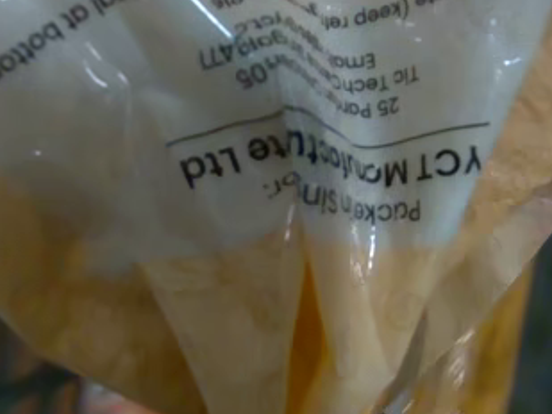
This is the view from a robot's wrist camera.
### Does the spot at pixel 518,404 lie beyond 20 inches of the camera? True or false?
False

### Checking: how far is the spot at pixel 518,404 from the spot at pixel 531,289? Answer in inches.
~1.8 inches

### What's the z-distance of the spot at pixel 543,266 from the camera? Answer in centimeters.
~22.4 centimeters

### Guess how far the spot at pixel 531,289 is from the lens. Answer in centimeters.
~22.5 centimeters

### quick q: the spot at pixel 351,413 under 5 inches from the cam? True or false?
True

